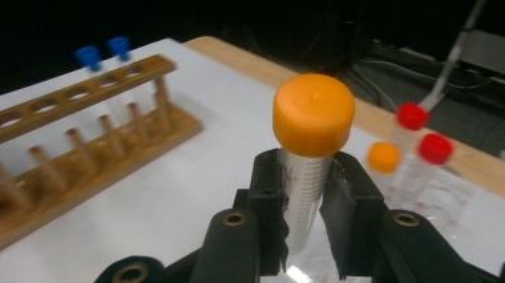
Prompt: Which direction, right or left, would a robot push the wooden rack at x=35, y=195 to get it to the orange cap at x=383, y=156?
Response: right

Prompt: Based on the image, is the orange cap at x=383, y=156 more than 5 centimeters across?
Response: no

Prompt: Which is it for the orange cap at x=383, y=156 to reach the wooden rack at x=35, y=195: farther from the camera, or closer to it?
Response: farther

